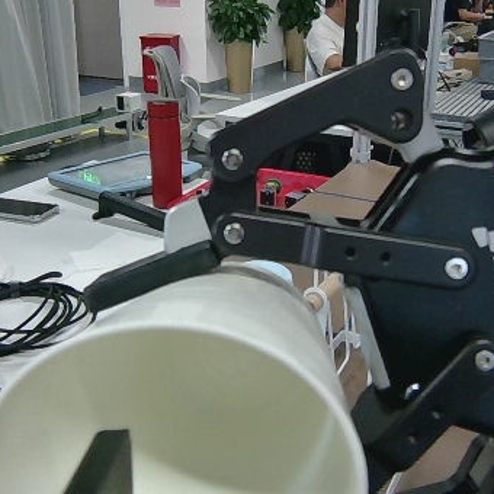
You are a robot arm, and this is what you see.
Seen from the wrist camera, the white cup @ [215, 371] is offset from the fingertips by 1 inch to the left.
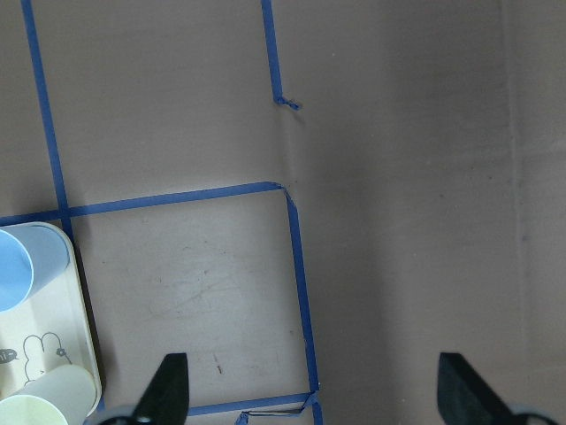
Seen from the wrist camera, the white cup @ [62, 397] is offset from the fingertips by 9 inches to the left.
